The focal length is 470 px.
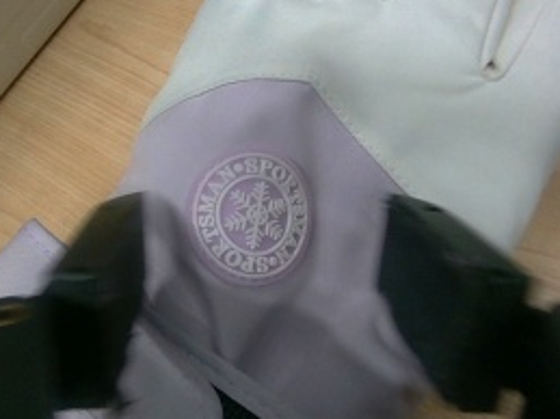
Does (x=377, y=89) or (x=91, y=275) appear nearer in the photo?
(x=91, y=275)

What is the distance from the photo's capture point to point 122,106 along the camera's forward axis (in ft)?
0.683

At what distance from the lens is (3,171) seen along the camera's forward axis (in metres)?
0.203

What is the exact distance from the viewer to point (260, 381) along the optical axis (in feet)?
0.314

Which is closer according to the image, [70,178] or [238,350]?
[238,350]

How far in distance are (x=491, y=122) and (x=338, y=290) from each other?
0.048 m

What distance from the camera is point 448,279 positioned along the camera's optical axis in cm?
7.8

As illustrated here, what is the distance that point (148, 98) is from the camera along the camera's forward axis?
8.21 inches

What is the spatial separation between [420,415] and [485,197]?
0.079 metres

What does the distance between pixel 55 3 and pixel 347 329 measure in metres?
0.215

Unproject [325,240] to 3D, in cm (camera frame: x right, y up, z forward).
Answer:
(0.9, -0.7, 10.4)

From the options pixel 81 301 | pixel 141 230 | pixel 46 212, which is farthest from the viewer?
pixel 46 212

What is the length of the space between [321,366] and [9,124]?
0.195m

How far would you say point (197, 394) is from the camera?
0.277ft

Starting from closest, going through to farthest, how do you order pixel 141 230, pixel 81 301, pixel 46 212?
1. pixel 81 301
2. pixel 141 230
3. pixel 46 212

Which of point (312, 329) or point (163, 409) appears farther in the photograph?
point (312, 329)

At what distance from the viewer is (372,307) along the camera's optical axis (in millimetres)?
102

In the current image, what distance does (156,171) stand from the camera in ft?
0.361

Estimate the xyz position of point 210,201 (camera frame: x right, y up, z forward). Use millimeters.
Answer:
(-16, 2, 103)

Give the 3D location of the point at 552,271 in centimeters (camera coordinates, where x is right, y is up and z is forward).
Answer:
(8.5, -1.9, 16.0)

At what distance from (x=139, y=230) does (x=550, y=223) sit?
5.42 inches

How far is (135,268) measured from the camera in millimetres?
85

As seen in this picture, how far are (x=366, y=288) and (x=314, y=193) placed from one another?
0.023 metres
